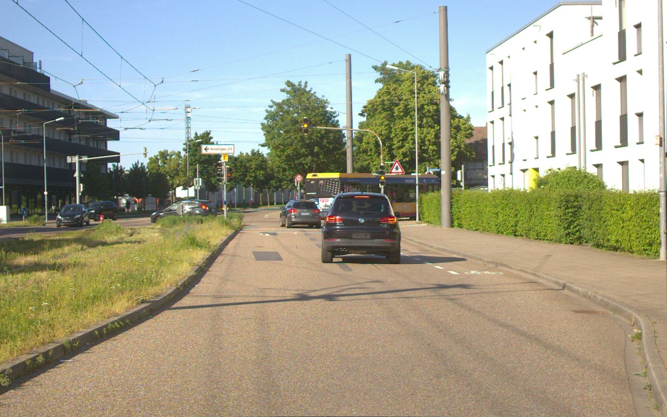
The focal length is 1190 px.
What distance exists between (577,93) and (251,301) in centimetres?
3253

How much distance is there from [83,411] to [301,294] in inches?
406

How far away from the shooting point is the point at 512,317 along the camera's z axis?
15.5m

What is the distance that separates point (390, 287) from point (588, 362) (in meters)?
8.97

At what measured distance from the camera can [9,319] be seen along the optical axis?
40.5 ft

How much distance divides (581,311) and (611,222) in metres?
14.1

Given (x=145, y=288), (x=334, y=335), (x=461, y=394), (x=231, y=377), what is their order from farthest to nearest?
(x=145, y=288)
(x=334, y=335)
(x=231, y=377)
(x=461, y=394)

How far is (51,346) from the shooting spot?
35.5 feet

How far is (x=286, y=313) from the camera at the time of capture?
1558cm

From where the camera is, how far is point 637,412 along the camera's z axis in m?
8.63

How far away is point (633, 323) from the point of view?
1498 centimetres

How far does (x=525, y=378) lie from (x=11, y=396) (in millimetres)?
4243

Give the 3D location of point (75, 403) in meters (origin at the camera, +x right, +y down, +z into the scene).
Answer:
(-1.85, 1.43, 8.60)

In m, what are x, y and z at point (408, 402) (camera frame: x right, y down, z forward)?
(0.58, 1.48, 8.90)

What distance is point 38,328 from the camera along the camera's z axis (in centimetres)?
1171

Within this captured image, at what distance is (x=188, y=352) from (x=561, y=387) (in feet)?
12.1

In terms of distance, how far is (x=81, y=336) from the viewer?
458 inches

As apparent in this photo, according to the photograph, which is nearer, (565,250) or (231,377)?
(231,377)

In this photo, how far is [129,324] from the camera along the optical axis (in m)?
13.3

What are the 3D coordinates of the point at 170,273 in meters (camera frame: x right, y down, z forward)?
(-2.65, 1.13, 19.60)

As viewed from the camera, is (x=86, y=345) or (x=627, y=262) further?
(x=627, y=262)

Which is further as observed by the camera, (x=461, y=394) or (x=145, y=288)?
(x=145, y=288)

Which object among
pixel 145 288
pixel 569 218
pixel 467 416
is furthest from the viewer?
pixel 569 218
